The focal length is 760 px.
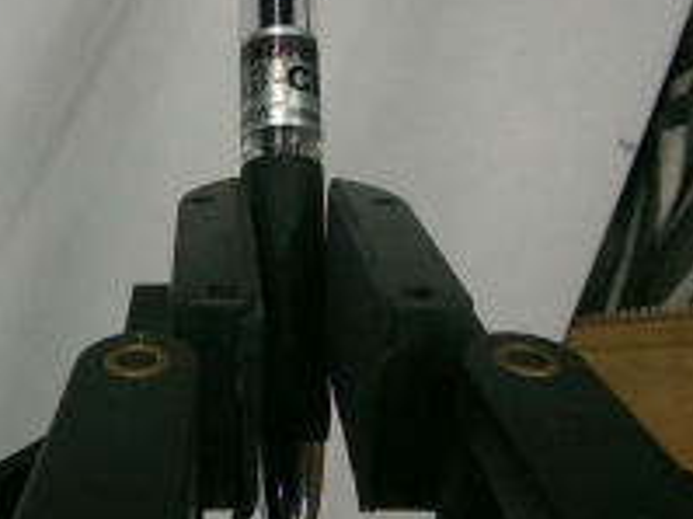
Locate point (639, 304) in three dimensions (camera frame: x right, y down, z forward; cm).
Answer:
(9.8, 1.6, 27.5)

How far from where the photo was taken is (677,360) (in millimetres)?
238

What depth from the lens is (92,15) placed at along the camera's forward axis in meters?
0.208

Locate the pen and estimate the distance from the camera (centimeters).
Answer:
(283,71), 9.9 centimeters

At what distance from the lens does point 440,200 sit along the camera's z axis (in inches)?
8.66

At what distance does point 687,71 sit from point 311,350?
0.835ft

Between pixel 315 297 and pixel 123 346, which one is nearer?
pixel 123 346

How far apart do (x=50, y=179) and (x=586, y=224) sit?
151 millimetres

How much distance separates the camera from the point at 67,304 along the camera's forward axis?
0.190m

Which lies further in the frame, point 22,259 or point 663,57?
point 663,57

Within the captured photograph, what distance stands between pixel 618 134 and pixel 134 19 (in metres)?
0.145

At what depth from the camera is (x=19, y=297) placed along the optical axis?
18.7 cm

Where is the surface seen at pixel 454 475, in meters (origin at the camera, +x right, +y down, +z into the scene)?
(0.011, 0.023, 0.081)

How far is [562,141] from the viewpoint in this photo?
0.763 ft

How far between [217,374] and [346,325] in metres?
0.019

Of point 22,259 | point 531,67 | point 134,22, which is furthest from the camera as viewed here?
point 531,67

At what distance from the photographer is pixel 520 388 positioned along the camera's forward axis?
0.241 feet

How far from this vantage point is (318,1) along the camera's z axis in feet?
0.736
